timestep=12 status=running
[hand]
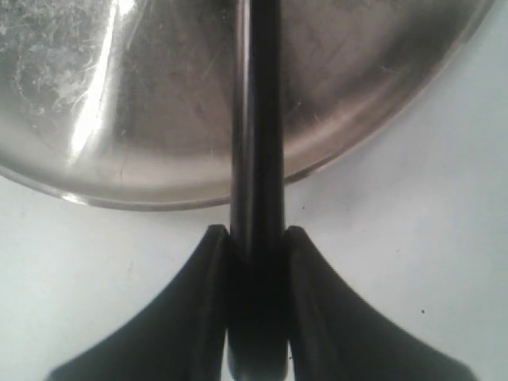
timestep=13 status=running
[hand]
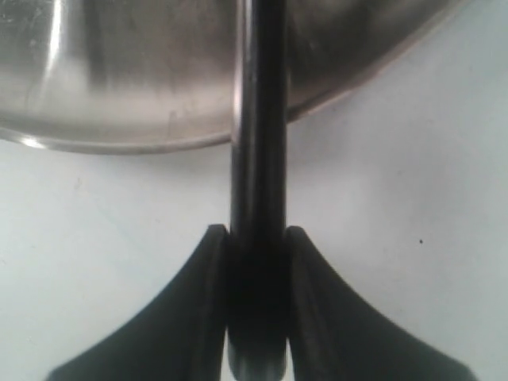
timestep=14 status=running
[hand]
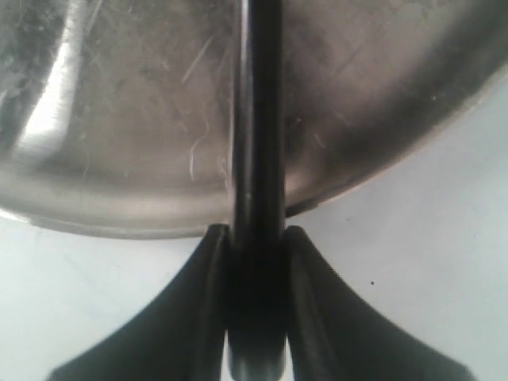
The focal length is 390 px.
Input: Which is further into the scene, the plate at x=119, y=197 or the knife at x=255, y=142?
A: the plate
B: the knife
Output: A
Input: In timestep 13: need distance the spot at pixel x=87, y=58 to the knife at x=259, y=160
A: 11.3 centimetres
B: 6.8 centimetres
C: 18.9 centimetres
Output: B
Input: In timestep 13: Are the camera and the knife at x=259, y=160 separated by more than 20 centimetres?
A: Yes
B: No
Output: B
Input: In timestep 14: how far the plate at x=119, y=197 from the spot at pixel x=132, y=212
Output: 0.6 centimetres
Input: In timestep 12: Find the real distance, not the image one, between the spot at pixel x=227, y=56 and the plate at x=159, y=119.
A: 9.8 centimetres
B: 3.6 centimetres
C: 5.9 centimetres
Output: B
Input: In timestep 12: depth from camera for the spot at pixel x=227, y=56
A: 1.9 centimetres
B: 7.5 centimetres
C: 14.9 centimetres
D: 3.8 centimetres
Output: C
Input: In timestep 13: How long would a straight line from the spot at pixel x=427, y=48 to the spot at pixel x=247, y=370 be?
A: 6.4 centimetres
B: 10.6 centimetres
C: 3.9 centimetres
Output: B
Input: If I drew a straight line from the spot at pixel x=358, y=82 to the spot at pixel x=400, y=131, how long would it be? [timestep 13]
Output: 2.1 centimetres
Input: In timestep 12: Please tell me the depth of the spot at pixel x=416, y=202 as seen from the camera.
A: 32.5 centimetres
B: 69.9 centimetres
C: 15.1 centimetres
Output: C
